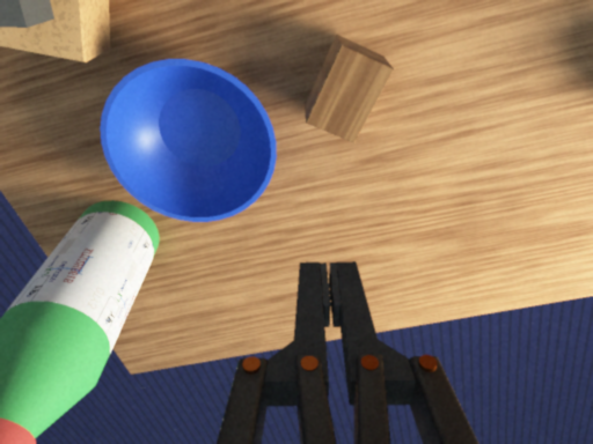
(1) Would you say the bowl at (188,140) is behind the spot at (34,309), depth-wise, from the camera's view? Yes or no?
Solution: Yes.
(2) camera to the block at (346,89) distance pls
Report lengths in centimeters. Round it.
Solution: Close to 22 cm.
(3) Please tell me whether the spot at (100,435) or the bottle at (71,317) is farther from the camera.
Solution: The spot at (100,435) is farther.
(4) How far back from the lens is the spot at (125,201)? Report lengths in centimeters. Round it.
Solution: Close to 29 cm.
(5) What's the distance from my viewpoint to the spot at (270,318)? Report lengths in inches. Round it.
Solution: It's about 14 in away.
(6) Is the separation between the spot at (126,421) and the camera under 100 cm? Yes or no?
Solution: No.
